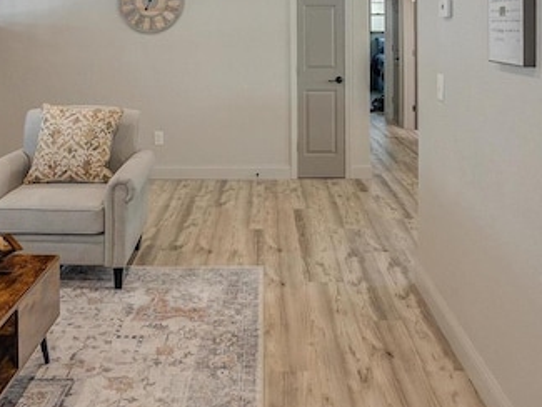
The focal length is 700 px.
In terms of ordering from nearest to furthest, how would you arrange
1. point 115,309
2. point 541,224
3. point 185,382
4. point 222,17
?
point 541,224
point 185,382
point 115,309
point 222,17

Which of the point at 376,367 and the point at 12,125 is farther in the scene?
the point at 12,125

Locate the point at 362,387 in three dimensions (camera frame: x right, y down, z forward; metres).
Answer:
(0.35, 0.71, 2.74)

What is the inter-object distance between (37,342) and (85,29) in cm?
467

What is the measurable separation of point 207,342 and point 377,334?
77 cm

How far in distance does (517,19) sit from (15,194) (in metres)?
2.77

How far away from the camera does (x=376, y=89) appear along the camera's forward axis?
1269 cm

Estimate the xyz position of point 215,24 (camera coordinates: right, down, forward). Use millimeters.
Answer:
(-525, -1714, 6647)

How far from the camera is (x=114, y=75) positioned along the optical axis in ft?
22.0

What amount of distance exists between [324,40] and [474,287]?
4278 millimetres

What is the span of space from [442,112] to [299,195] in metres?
2.92

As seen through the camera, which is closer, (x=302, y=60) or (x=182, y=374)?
(x=182, y=374)

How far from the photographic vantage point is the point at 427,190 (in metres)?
3.62

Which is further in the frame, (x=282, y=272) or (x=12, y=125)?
(x=12, y=125)

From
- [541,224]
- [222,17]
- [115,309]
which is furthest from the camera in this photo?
[222,17]

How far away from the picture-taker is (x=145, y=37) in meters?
6.66

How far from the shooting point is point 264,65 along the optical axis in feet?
22.0

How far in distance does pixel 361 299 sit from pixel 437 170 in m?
0.78

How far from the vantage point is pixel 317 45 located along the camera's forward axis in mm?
6654

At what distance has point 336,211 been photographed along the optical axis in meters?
5.58

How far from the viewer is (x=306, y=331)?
3269mm

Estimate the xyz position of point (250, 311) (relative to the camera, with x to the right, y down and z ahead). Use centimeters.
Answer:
(-10, 53, 349)

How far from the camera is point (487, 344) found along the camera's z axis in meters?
2.63
